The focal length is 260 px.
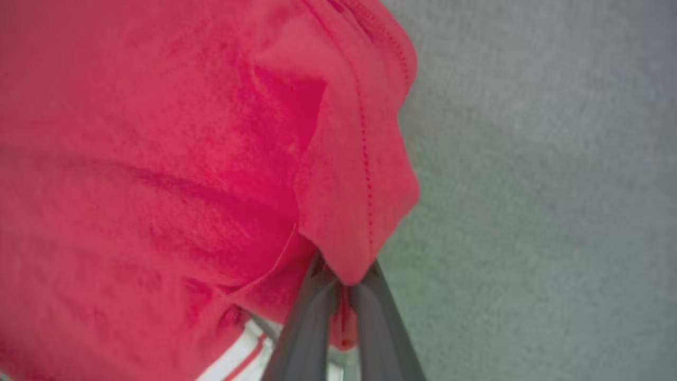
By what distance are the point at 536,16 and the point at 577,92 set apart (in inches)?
1.97

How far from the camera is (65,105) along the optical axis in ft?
0.519

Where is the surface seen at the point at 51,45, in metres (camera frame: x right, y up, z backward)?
(-0.182, 0.092, -0.154)

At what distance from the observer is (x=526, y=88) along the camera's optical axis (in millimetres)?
146

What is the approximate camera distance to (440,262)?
15.9 centimetres

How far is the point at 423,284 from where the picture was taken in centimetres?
16.1

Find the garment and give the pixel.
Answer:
(159, 159)

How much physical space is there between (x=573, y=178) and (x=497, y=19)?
0.334 feet

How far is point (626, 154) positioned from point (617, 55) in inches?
2.28

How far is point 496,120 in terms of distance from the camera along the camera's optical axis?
0.486 feet

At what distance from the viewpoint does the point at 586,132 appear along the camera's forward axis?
14.7 cm

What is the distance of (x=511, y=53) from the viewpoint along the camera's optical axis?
14.4 centimetres

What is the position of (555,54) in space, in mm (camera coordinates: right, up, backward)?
(124, 77, -143)

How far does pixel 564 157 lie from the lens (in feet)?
0.488

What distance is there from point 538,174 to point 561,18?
0.296 ft
